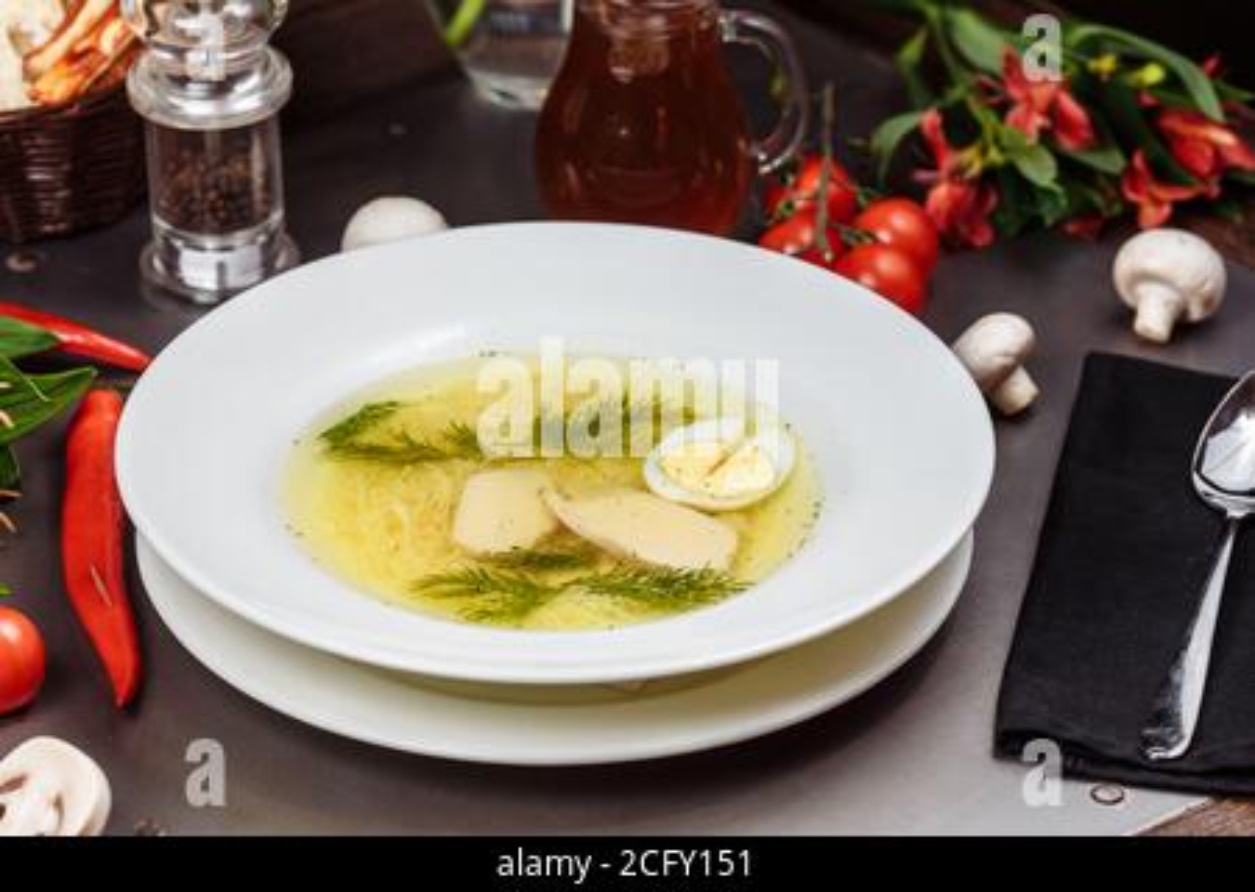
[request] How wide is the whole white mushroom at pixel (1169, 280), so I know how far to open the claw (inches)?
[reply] 1.6 inches
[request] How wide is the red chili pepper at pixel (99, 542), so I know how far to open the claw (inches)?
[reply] 0.8 inches
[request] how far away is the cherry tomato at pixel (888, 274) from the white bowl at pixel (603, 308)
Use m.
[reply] 0.113 metres
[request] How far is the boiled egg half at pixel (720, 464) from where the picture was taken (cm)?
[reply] 112.1 centimetres
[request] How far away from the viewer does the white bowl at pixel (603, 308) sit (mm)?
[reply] 1199 millimetres
